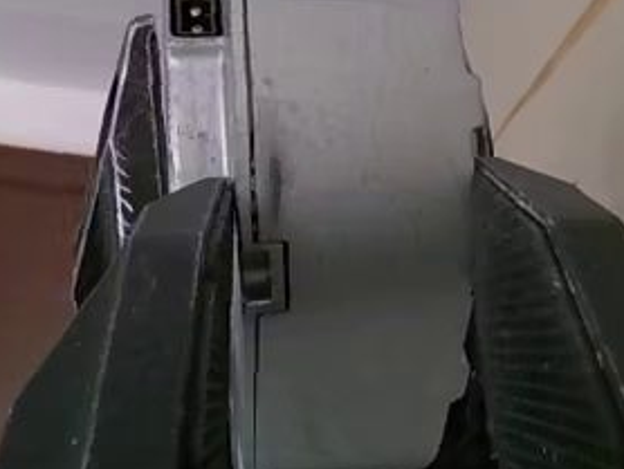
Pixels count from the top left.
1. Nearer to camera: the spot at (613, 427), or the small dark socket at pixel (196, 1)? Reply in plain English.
Should be the spot at (613, 427).
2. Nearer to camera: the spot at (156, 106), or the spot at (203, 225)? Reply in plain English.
Should be the spot at (203, 225).
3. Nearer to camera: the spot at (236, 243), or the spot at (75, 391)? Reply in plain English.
Should be the spot at (75, 391).
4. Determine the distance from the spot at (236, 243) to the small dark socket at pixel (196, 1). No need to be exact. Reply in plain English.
Straight line: 4 cm.
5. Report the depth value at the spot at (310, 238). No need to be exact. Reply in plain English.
The depth is 10 cm.
